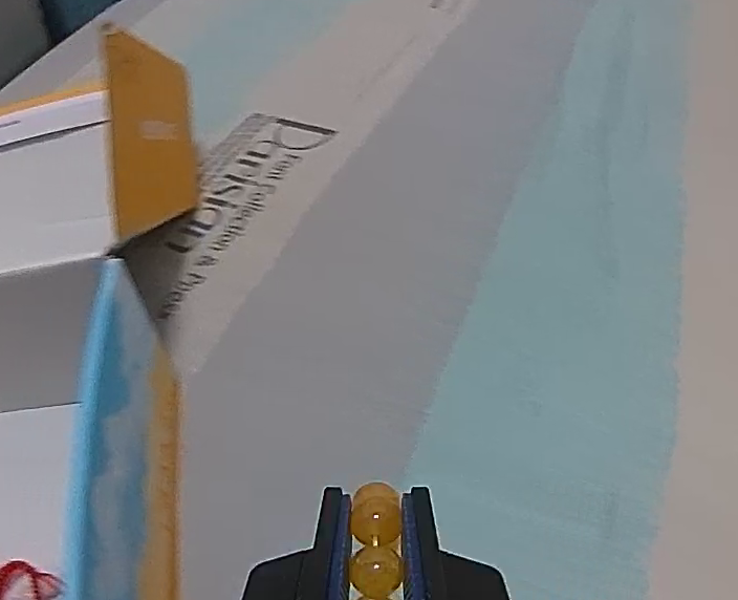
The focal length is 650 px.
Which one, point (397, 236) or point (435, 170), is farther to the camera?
point (435, 170)

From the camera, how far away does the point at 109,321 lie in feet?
0.959

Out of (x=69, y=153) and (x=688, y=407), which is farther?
(x=69, y=153)

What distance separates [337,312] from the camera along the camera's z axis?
1.425ft

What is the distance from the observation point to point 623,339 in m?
0.400

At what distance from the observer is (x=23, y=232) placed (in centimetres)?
52.7

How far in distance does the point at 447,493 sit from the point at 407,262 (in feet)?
0.596

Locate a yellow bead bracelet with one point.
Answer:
(376, 571)

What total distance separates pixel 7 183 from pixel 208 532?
38.2 centimetres

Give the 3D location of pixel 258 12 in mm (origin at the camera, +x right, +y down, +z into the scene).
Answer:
(-150, -393, 810)

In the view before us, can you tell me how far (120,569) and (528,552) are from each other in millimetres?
202

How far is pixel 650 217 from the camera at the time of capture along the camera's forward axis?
1.582 feet

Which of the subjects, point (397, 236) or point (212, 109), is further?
point (212, 109)

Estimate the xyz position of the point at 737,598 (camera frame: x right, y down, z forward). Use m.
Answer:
(0.195, 0.154, 0.274)

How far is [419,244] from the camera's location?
0.473 m

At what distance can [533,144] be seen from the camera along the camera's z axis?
1.826ft

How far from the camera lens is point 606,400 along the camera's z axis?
0.369 m

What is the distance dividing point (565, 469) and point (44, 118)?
49.8cm
